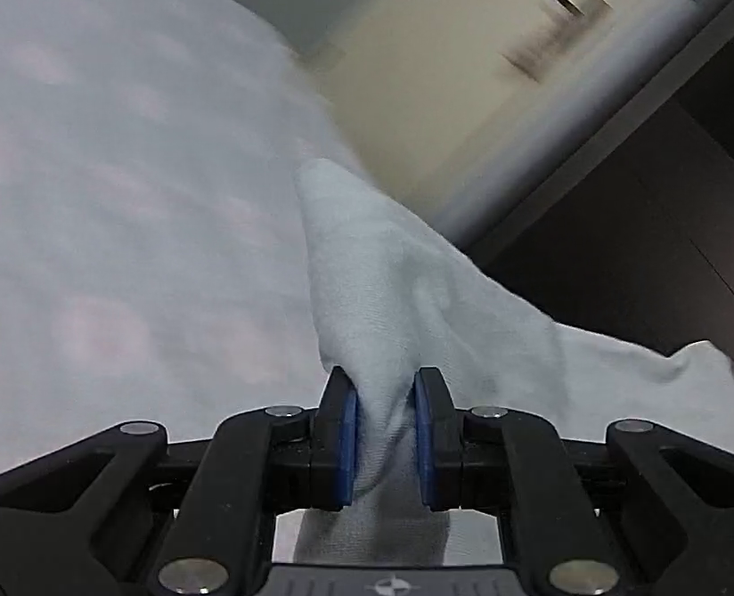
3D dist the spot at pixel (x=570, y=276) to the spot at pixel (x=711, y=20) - 92cm
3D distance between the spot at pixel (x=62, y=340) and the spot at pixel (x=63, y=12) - 50cm
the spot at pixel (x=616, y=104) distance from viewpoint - 187cm
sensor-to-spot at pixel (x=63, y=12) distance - 71cm
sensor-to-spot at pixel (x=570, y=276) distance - 192cm
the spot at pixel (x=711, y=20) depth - 171cm
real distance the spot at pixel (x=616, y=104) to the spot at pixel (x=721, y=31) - 41cm
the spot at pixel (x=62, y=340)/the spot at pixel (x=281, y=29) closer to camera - the spot at pixel (x=62, y=340)
